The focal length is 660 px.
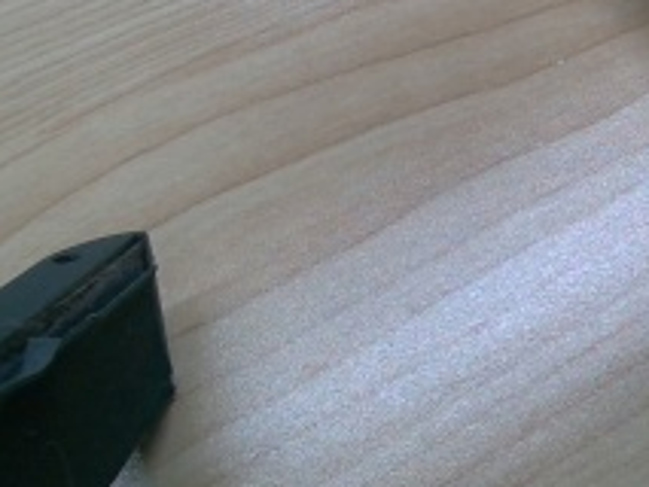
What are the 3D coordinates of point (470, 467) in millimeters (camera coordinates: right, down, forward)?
(21, 32, 91)

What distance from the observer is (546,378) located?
0.094 metres

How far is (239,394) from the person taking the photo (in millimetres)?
100

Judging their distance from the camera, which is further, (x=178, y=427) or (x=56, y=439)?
(x=178, y=427)

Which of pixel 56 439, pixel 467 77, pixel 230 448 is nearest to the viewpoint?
pixel 56 439

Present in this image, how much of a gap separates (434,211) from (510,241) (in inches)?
0.53

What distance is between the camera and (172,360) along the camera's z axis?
10.4 cm

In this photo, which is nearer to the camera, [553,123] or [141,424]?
[141,424]

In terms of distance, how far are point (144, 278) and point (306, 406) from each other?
30 millimetres

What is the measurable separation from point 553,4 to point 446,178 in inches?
1.72

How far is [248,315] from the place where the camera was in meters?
0.105

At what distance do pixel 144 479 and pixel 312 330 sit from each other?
3.1 centimetres

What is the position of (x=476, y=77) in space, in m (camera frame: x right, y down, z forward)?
(0.028, -0.030, 0.118)

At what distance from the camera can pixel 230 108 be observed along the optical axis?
0.400ft

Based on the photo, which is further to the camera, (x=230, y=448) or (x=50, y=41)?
(x=50, y=41)

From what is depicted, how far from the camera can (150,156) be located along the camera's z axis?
0.393 ft

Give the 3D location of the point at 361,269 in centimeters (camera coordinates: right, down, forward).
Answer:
(0.6, 0.4, 10.6)

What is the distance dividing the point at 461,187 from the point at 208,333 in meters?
0.046

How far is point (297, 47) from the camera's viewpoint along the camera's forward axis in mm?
126

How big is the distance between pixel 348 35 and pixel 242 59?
0.78 inches

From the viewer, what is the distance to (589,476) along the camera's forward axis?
87 mm

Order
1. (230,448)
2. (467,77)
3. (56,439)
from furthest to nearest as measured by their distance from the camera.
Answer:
(467,77) > (230,448) > (56,439)

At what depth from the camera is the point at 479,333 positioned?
3.87 inches
